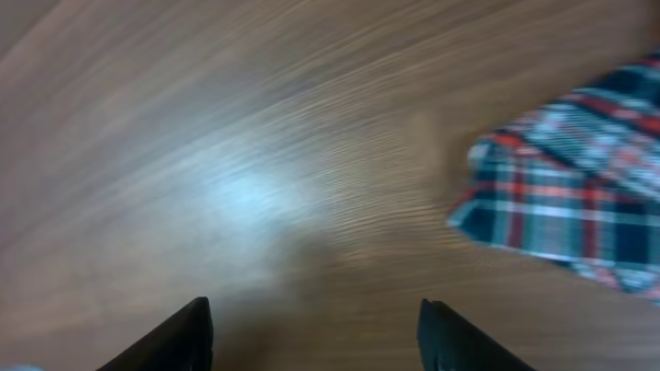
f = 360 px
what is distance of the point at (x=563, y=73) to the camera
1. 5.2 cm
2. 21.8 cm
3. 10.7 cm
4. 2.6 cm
2. 21.8 cm
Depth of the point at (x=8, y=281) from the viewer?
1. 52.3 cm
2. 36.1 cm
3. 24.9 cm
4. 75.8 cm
1. 52.3 cm
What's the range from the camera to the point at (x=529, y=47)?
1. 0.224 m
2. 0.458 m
1. 0.224 m
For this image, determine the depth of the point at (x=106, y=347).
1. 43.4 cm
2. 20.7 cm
1. 43.4 cm
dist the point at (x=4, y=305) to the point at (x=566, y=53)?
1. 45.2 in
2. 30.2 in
2. 30.2 in
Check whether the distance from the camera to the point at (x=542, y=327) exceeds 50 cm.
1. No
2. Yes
1. No
